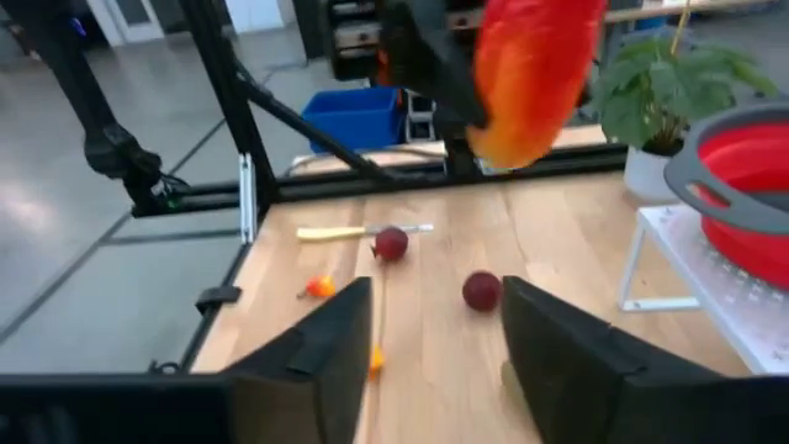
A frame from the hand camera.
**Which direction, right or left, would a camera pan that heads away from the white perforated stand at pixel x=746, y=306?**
Left

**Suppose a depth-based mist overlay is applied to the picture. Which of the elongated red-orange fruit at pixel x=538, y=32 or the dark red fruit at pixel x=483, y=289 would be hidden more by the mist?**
The dark red fruit

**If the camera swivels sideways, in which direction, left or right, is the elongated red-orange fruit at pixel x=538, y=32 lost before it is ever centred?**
Left

